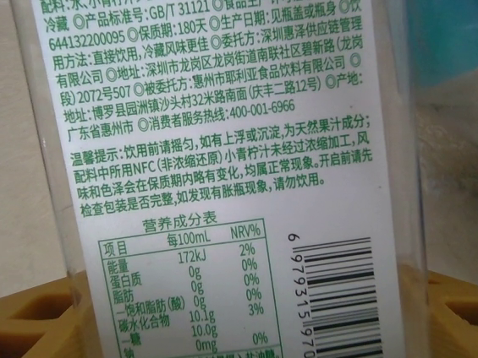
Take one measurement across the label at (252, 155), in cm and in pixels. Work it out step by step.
Physical span ~ 5.1 cm
Edge pixels: (67, 173), (384, 143)
Apparent span = sqrt((384 - 67)**2 + (173 - 143)**2) = 318 px
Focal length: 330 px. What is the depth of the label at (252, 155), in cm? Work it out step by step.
Depth = focal length * physical span / apparent span = 330 * 5.1 / 318 = 5.3 cm
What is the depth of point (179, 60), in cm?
5.1
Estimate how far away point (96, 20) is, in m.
0.05
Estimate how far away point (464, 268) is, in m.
0.12
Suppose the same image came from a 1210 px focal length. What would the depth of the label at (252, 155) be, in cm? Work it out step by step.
Depth = focal length * physical span / apparent span = 1210 * 5.1 / 318 = 19.4 cm
